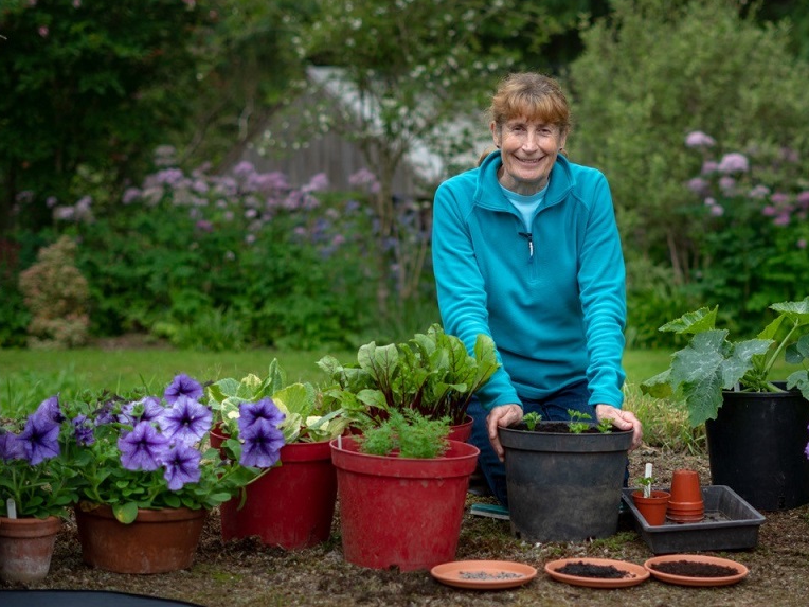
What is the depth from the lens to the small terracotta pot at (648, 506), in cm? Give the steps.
Edge pixels: (631, 496), (669, 496)
Physical size across the line of sight ≈ 10.9 cm
Size in the image = 669 - 631 = 38 px
Focal length ≈ 1110 px
Distance = focal length × physical size / size in the image = 1110 × 10.9 / 38 = 318.4 cm
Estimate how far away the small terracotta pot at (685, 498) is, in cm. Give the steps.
Edge pixels: (685, 468), (685, 522)
Physical size across the line of sight ≈ 15.6 cm
Size in the image = 522 - 468 = 54 px
Distance = focal length × physical size / size in the image = 1110 × 15.6 / 54 = 320.7 cm
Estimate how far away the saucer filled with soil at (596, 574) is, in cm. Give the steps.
Edge pixels: (545, 572), (649, 572)
Physical size across the line of sight ≈ 26.1 cm
Size in the image = 649 - 545 = 104 px
Distance = focal length × physical size / size in the image = 1110 × 26.1 / 104 = 278.6 cm
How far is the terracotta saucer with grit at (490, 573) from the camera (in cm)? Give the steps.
Edge pixels: (430, 574), (537, 574)
Physical size across the line of sight ≈ 26.5 cm
Size in the image = 537 - 430 = 107 px
Distance = focal length × physical size / size in the image = 1110 × 26.5 / 107 = 274.9 cm
